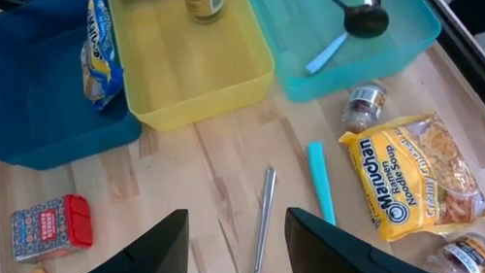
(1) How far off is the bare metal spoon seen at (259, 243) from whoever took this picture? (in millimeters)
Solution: ~377 millimetres
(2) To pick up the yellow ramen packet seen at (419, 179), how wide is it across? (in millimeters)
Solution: ~109 millimetres
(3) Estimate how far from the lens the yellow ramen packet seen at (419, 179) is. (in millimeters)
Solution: ~334 millimetres
